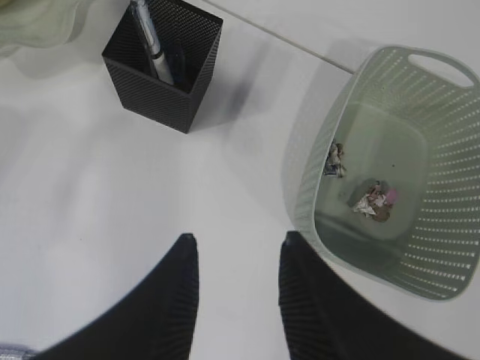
<question>Is the basket at (402, 165) inside 53 cm of the manipulator's finger tips? Return a boolean.</question>
<answer>True</answer>
